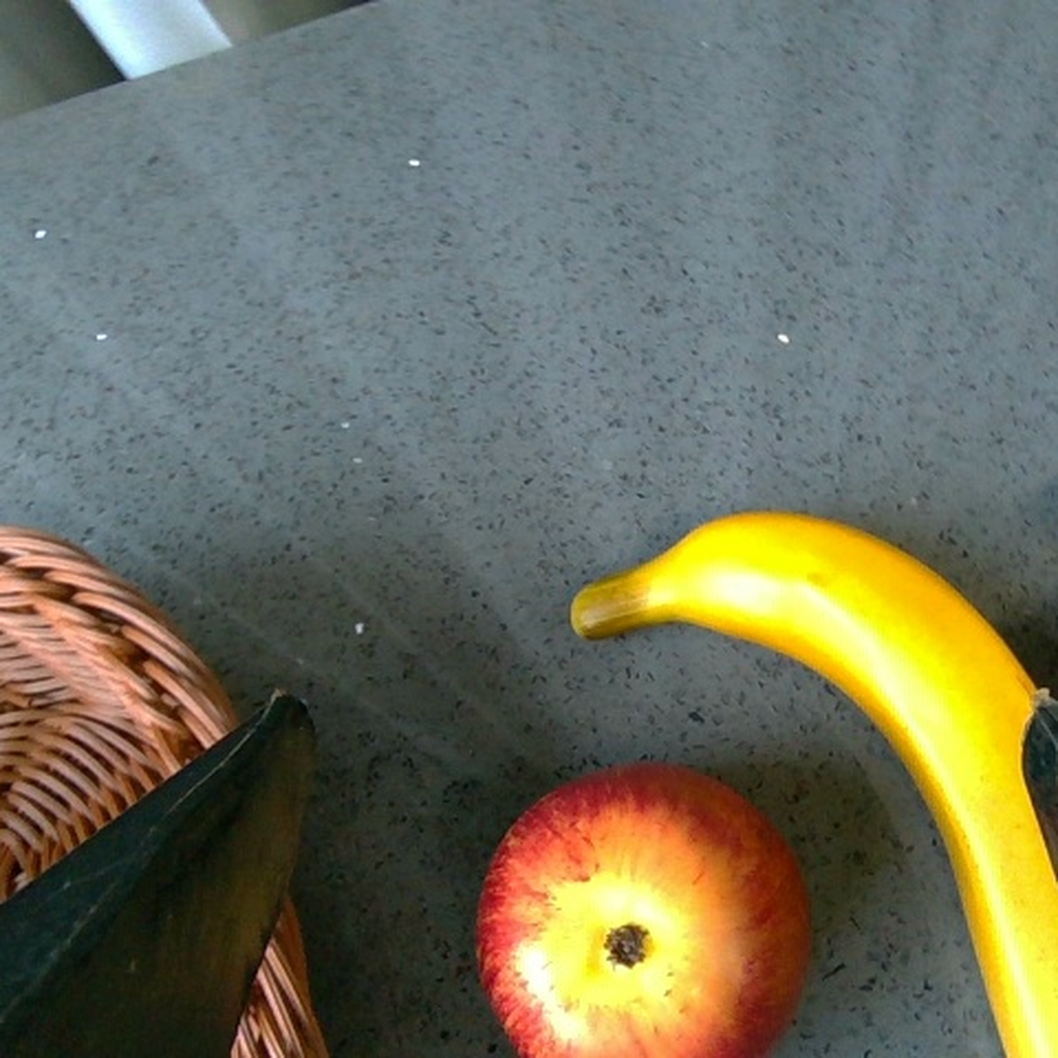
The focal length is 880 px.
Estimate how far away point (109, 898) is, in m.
0.067
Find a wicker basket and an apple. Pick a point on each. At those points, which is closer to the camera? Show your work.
Wicker basket: pixel (40, 695), depth: about 26.3 cm
Apple: pixel (642, 904), depth: about 17.2 cm
Depths: 17.2 < 26.3
Closer: apple
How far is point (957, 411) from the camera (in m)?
0.279
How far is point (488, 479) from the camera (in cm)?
29.3
